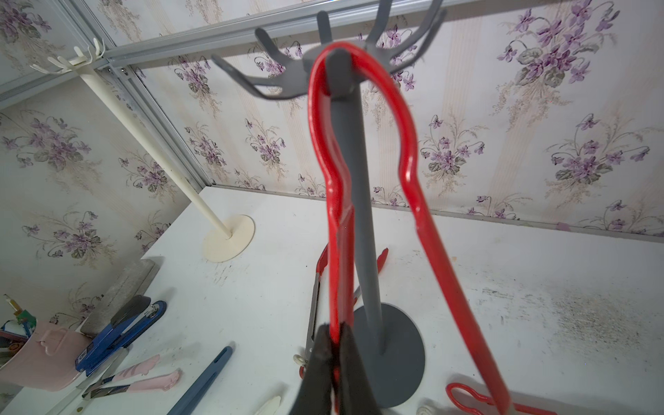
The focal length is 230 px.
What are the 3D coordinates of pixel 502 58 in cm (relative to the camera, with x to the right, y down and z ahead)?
(26.4, -21.5, 36.5)

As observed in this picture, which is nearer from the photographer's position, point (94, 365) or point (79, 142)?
point (94, 365)

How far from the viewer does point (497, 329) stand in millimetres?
370

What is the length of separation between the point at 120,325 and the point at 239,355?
25.6 cm

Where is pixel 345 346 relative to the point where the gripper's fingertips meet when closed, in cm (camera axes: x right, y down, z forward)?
(0.3, -0.5, -1.4)

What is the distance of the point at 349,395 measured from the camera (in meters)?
0.064

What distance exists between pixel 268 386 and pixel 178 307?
0.277 m

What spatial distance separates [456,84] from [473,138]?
0.107 m

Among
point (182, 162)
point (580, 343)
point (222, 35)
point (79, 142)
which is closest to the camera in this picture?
point (580, 343)

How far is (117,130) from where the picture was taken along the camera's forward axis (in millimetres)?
600

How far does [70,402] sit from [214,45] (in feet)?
2.153

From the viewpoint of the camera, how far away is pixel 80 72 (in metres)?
0.330

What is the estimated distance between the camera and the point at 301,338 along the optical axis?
0.418 m

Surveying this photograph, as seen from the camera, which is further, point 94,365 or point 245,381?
point 94,365

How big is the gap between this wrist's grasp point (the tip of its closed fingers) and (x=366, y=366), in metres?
0.335

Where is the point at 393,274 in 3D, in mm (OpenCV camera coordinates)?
(116, 126, 462)

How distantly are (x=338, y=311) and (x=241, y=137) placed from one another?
644mm

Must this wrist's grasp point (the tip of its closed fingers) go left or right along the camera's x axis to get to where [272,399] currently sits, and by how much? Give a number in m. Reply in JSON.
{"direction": "left", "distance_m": 0.097}

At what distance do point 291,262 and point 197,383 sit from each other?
24.9cm

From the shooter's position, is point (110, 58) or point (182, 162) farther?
point (182, 162)

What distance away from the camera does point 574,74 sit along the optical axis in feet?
1.131

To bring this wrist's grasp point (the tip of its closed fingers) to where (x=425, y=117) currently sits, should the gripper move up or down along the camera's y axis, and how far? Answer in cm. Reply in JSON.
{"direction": "up", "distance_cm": 21.4}

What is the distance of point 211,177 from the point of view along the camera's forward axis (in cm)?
80.7

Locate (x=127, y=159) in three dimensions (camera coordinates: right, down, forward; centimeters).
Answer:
(-55.9, -11.6, 62.8)

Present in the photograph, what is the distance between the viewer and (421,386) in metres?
0.342

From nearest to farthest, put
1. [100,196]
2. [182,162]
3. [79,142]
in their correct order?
[79,142] → [100,196] → [182,162]

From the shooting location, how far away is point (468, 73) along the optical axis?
1.282 feet
